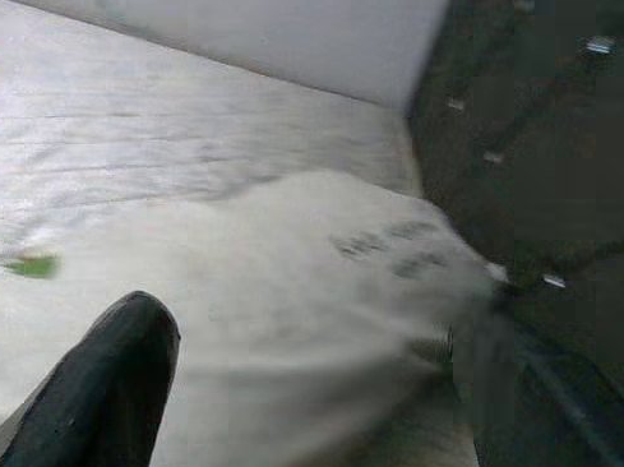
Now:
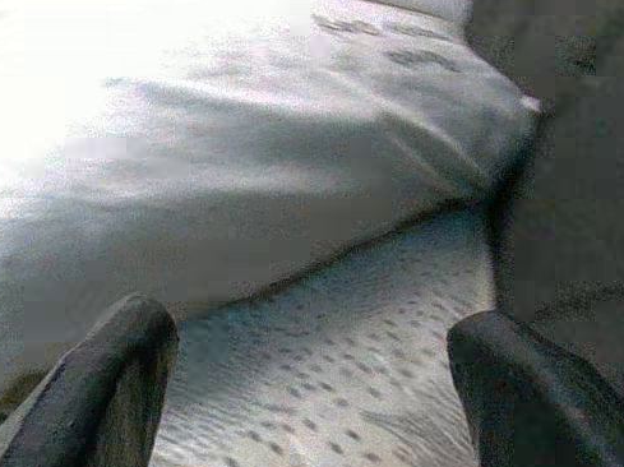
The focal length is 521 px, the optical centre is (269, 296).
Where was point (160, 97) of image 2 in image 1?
[233, 382]
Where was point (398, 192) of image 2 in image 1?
[410, 391]
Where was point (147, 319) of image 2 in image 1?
on the gripper
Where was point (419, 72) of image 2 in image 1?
[418, 279]
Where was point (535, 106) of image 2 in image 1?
[503, 275]
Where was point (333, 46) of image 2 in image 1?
[354, 276]
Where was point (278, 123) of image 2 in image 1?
[327, 379]
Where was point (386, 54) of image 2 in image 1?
[392, 269]
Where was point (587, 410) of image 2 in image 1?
on the gripper
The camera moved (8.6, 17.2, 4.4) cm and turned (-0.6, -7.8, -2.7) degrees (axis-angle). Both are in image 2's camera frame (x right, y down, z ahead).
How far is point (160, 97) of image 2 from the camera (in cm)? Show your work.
Match in image 1: (233, 382)
Lens distortion: small
With the camera's turn undone = (233, 382) rotated by (0.6, 7.8, 2.7) degrees = (300, 376)
Disparity in y = 376 - 97 = 279 px
Pixels from centre = 376 - 296 = 80 px
Depth = (focal length × move down - pixels from centre × move ahead) / disparity = (521 × 17.2 - 80 × 4.4) / 279 = (8961.2 - 352) / 279 = 8609.2 / 279 = 30.9 cm
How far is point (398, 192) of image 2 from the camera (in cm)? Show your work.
Match in image 1: (410, 391)
Lens distortion: small
With the camera's turn undone = (410, 391) rotated by (0.6, 7.8, 2.7) degrees = (484, 398)
Disparity in y = 398 - 192 = 206 px
Pixels from centre = 398 - 296 = 102 px
Depth = (focal length × move down - pixels from centre × move ahead) / disparity = (521 × 17.2 - 102 × 4.4) / 206 = (8961.2 - 448.8) / 206 = 8512.4 / 206 = 41.3 cm
